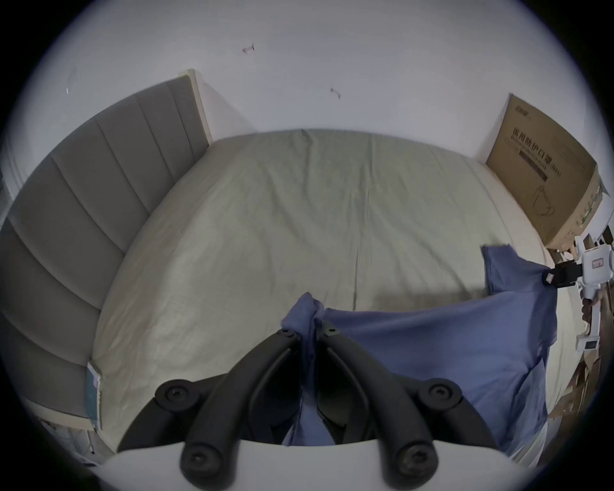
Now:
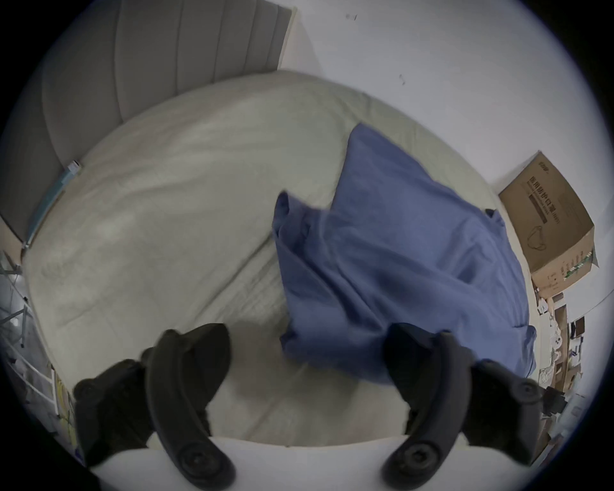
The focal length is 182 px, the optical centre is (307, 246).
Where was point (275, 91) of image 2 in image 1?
[202, 217]
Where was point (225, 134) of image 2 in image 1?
[177, 341]
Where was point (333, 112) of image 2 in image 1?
[262, 226]
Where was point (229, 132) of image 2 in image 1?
[179, 337]
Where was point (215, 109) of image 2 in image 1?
[159, 291]
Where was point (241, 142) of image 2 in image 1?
[192, 351]
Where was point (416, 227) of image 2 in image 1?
hidden
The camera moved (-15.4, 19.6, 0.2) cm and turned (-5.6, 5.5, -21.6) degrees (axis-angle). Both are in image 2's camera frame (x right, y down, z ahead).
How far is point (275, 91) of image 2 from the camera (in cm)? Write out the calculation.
Match in image 1: (202, 217)
Lens distortion: too large to triangulate
Depth by eye ≈ 34.8 cm
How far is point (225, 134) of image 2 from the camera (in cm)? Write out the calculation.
Match in image 1: (177, 341)
Lens distortion: too large to triangulate
Depth by eye ≈ 20.4 cm
